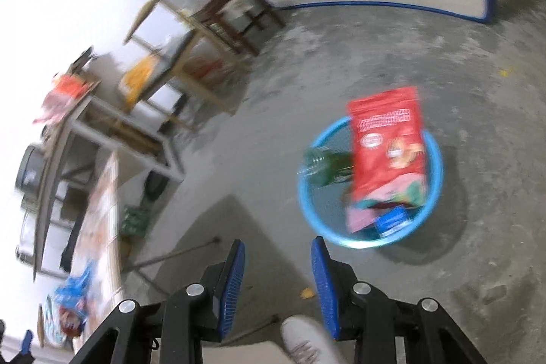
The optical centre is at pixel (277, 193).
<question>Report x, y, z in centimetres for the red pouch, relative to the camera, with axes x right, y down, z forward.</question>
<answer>(17.6, -6.4, 33.0)</answer>
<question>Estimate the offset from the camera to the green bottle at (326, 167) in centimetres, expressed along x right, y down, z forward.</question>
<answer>(8.1, -3.6, 37.1)</answer>
